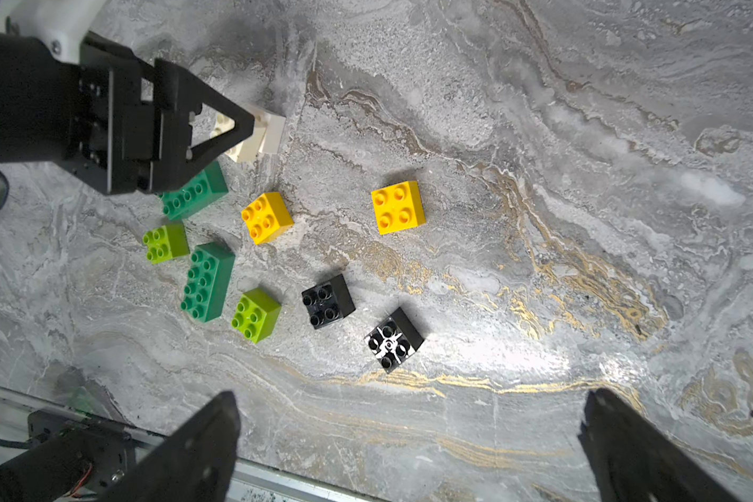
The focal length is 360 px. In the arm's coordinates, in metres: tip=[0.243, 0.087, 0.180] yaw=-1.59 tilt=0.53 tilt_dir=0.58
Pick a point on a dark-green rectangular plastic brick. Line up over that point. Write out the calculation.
Dark-green rectangular plastic brick: at (206, 188)
Going straight down, the gripper lands at: (495, 276)
Gap right in the image ≈ -0.260 m
Gap up in the image ≈ 0.061 m
Image right, in the arm's axes = (cos(yaw), sin(yaw)) = (cos(-1.59), sin(-1.59)) = (-0.019, -1.000)
Image up, in the arm's axes = (-sin(yaw), cos(yaw)) = (1.000, -0.019)
Move = gap right × image right + gap up × image up = -0.260 × (-0.019, -1.000) + 0.061 × (1.000, -0.019) = (0.066, 0.259) m
Goal = tip + move = (0.243, 0.087) + (0.066, 0.259) = (0.309, 0.346) m
Distance to move = √(0.066² + 0.259²) = 0.267 m
Already lined up (within 0.02 m)? 0.267 ≥ 0.02, so no
